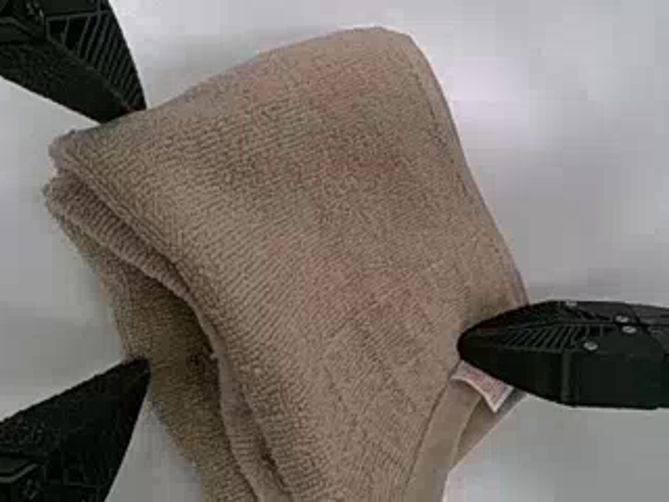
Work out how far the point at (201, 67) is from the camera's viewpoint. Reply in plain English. It's roughly 219 millimeters from the lens.
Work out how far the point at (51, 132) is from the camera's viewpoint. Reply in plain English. It's roughly 190 millimeters from the lens.
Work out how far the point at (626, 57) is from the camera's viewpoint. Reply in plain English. It's roughly 331 millimeters from the lens.
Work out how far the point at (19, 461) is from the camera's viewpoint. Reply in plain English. It's roughly 115 millimeters from the lens.
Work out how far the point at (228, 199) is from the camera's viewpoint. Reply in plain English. It's roughly 157 millimeters from the lens.
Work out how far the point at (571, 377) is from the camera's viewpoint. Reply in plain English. It's roughly 192 millimeters from the lens.
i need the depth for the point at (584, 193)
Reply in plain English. Its depth is about 293 millimeters.
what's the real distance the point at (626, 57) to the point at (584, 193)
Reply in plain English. That's roughly 123 millimeters.
